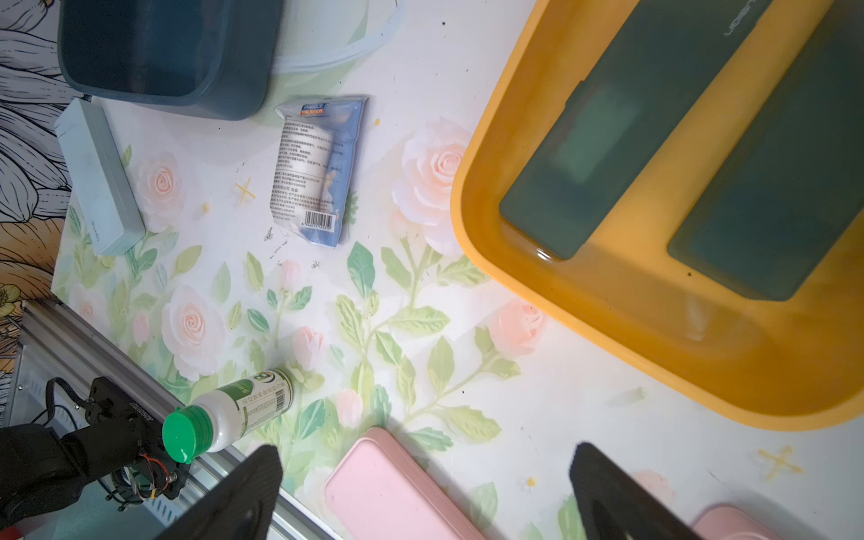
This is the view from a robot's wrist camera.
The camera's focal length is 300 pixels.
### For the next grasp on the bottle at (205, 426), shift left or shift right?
left

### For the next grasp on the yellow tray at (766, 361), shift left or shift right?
right

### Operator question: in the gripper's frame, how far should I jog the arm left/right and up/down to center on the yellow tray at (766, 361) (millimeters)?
227 millimeters right and 46 millimeters down

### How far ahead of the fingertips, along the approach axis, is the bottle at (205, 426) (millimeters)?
111 millimeters

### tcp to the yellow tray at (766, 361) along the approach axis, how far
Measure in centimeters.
9.7 centimeters

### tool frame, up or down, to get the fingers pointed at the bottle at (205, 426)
down

